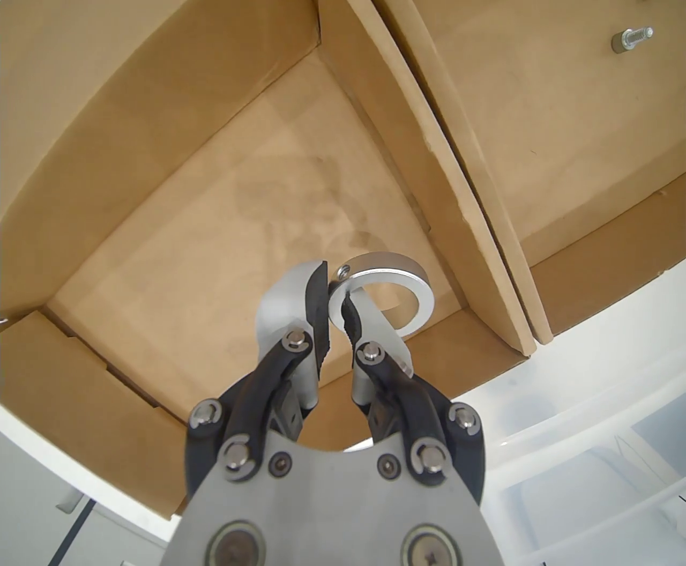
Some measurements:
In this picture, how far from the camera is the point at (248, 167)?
16.5 centimetres
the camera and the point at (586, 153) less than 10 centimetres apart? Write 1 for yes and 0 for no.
0
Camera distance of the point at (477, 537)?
4.7 centimetres
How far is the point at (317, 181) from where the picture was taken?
16.8 centimetres
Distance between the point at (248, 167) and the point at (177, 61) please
6.5 centimetres
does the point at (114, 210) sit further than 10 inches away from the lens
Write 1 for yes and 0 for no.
0
